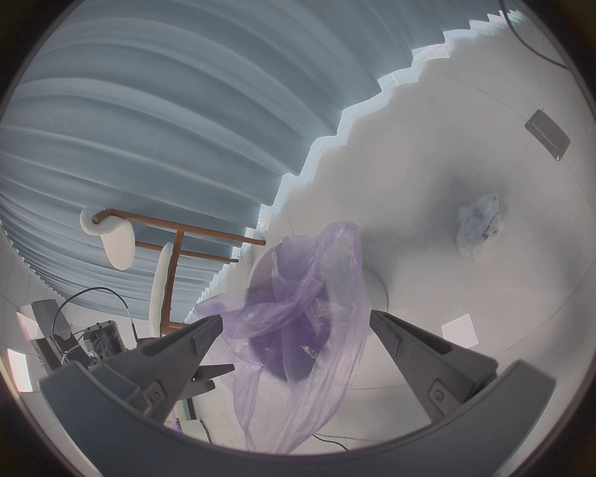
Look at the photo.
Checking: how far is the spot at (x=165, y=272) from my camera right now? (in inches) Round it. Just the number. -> 17
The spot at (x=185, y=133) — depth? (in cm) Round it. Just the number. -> 42
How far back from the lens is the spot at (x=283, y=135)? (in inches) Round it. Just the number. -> 21
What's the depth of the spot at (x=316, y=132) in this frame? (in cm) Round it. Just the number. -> 55
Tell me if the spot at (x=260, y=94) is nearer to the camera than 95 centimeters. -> yes
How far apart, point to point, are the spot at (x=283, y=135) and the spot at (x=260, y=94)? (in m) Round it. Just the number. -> 0.17
